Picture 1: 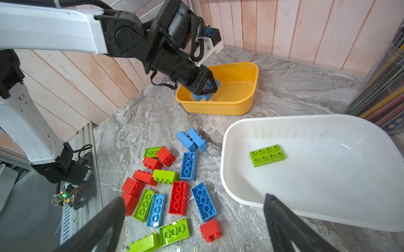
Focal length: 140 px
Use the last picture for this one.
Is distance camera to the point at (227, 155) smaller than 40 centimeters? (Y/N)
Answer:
Y
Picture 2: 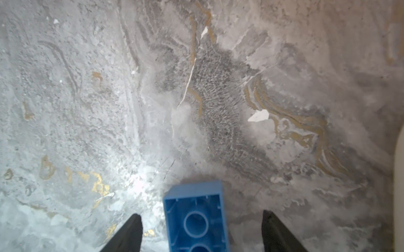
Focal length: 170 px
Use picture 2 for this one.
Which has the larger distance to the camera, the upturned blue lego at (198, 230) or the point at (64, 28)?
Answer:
point at (64, 28)
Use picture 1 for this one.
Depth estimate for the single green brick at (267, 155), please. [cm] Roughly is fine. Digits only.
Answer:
30
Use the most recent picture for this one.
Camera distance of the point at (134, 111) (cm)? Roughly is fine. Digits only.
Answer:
12
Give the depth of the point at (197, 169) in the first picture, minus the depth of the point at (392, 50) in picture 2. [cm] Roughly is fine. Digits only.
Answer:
26
